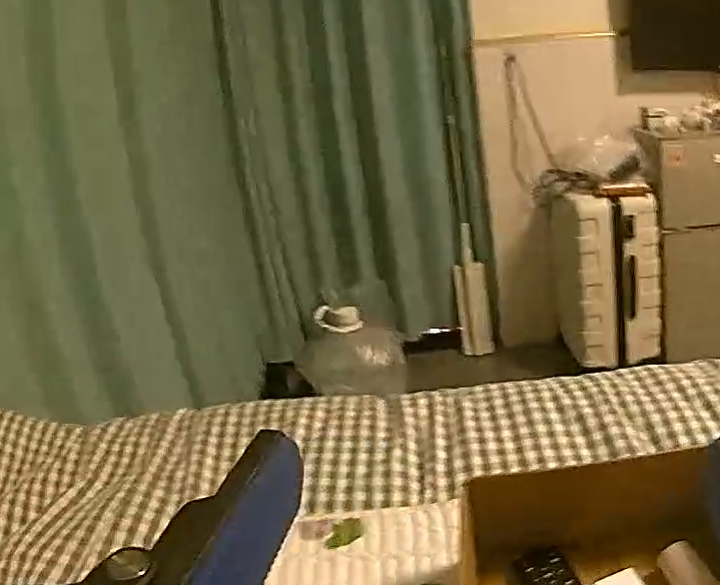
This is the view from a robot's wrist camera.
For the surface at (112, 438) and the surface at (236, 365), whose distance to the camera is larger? the surface at (236, 365)
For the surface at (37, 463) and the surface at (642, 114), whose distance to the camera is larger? the surface at (642, 114)
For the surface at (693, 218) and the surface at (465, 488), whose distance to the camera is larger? the surface at (693, 218)
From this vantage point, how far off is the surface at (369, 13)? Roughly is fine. 7 ft
